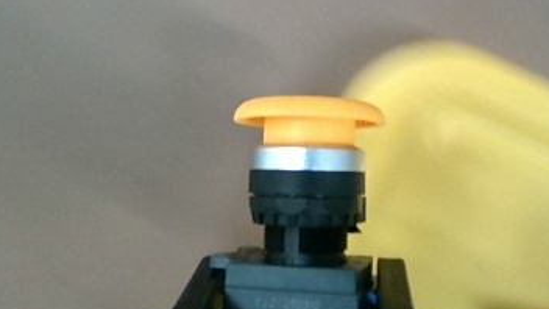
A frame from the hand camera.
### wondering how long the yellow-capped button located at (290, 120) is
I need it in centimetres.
Probably 3.7 centimetres.

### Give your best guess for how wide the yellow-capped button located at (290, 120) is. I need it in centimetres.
I'd say 1.2 centimetres.

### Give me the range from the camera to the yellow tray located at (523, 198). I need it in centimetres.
That's 23.6 centimetres.

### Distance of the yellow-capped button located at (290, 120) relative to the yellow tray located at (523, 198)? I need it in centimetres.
About 12.6 centimetres apart.

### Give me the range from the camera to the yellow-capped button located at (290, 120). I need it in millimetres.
Estimated at 148 millimetres.

